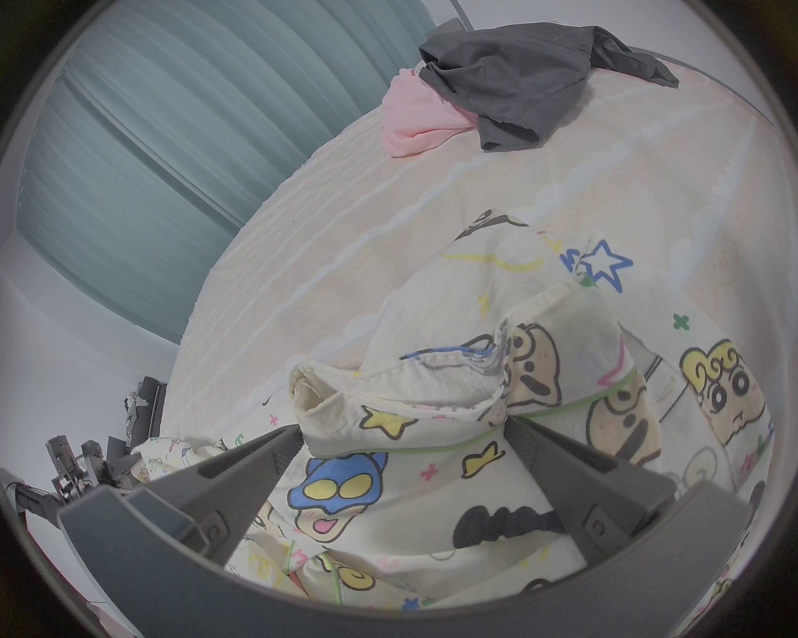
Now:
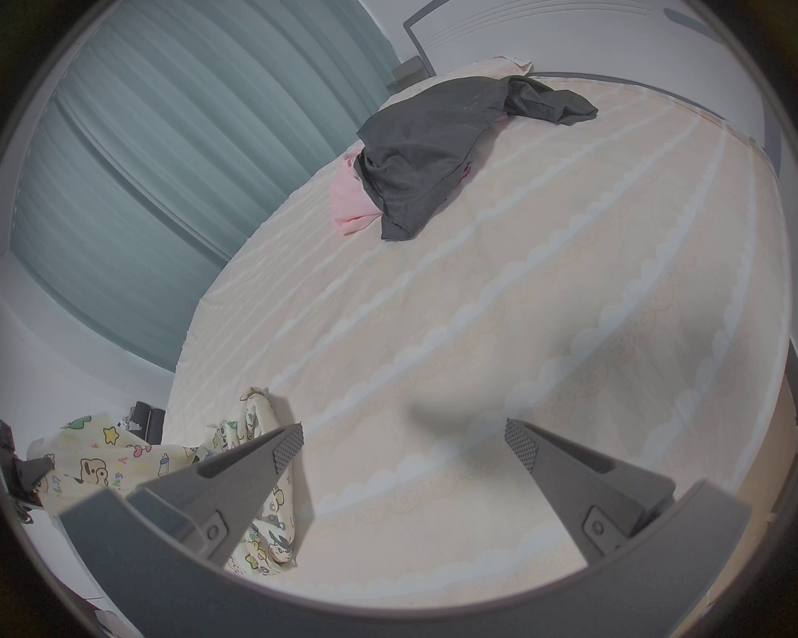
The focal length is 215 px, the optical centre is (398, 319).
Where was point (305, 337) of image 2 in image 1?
[350, 289]
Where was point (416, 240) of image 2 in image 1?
[544, 150]
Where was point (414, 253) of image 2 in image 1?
[552, 161]
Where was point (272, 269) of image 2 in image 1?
[291, 218]
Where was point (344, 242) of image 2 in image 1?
[406, 163]
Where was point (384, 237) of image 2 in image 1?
[486, 145]
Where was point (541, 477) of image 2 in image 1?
on the gripper
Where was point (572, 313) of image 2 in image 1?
out of view
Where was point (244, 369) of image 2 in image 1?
[245, 344]
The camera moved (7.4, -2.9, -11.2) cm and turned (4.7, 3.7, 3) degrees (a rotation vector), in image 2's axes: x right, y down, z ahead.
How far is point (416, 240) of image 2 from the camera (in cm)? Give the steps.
Match in image 1: (544, 150)
Lens distortion: too large to triangulate
Depth by eye ≈ 24.2 cm
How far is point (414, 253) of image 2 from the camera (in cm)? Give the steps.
Match in image 1: (552, 161)
Lens distortion: too large to triangulate
Depth by eye ≈ 23.2 cm
